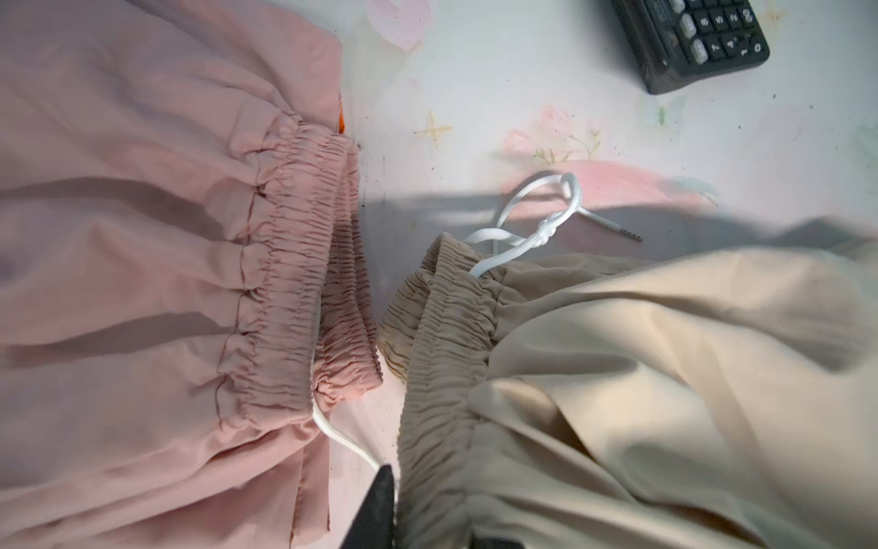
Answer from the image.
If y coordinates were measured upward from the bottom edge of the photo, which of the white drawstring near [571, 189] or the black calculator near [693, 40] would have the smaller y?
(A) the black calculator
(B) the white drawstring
(B)
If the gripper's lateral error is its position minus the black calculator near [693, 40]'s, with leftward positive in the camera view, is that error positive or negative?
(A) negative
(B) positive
(B)
